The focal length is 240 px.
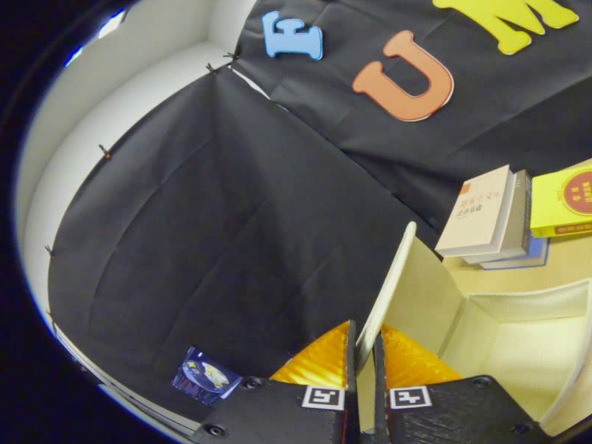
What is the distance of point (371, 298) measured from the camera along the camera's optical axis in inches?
35.48

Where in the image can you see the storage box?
[561, 361]

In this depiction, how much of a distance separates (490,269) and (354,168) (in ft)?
2.462

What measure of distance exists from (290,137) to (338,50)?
0.495 m

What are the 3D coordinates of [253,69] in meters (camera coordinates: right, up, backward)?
(-0.323, 0.936, -1.050)

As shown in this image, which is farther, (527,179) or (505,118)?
(505,118)

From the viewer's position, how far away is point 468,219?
1.498 feet

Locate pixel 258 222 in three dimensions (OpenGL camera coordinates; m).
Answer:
(-0.159, -0.004, -0.985)

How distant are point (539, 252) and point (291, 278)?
2.788 ft

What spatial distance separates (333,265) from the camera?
0.940 meters

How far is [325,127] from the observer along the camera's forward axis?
990 millimetres

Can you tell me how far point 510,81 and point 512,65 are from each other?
0.060 m

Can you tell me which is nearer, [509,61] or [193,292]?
[509,61]

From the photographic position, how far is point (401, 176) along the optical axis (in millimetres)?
901

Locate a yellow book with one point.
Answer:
(587, 198)

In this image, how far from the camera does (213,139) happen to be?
1050mm

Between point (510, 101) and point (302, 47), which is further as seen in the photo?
point (302, 47)

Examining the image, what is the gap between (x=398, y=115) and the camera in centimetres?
71.6

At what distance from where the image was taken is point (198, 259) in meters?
0.925
